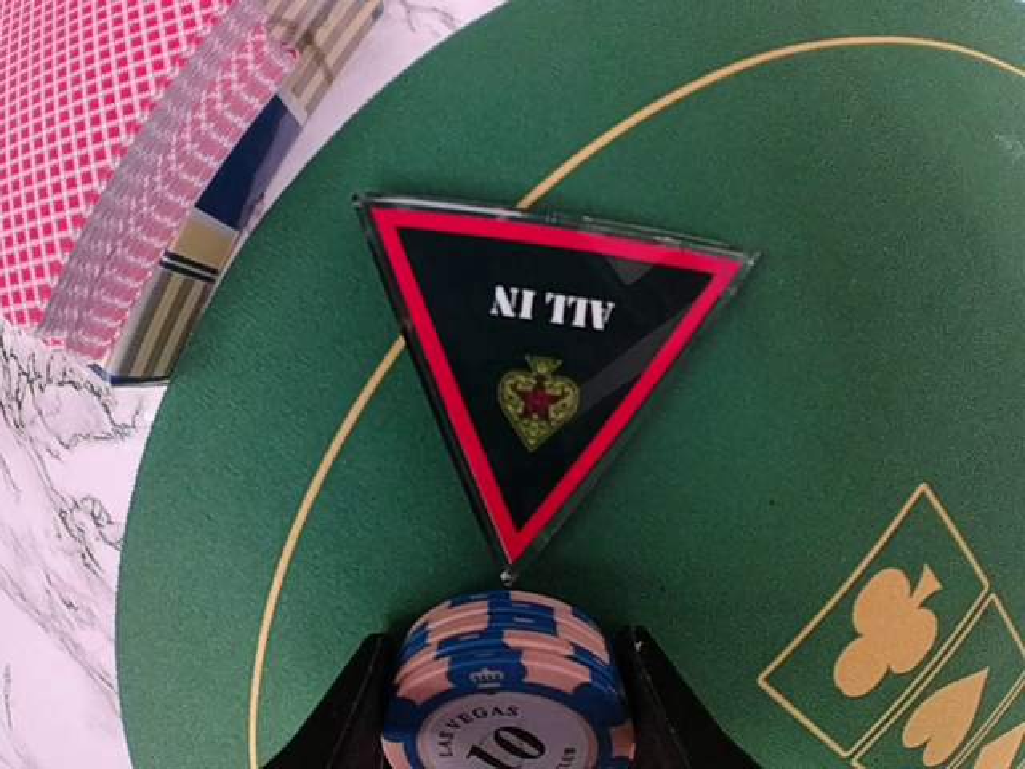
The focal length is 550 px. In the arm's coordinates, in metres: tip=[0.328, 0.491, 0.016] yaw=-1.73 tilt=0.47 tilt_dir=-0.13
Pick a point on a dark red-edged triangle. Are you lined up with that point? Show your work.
Dark red-edged triangle: at (450, 257)
Where the gripper would land: (505, 659)
Gap right in the image: about -0.007 m
Gap up in the image: about 0.071 m
Image right, in the arm's axes = (cos(yaw), sin(yaw)) = (cos(-1.73), sin(-1.73)) = (-0.159, -0.987)
Image up, in the arm's axes = (-sin(yaw), cos(yaw)) = (0.987, -0.159)
Move = gap right * image right + gap up * image up = -0.007 * (-0.159, -0.987) + 0.071 * (0.987, -0.159) = (0.071, -0.004) m
Goal = tip + move = (0.328, 0.491) + (0.071, -0.004) = (0.399, 0.487) m
Distance to move = sqrt(0.071^2 + (-0.004)^2) = 0.071 m
Lined up (within 0.02 m)? 0.071 >= 0.02, so no
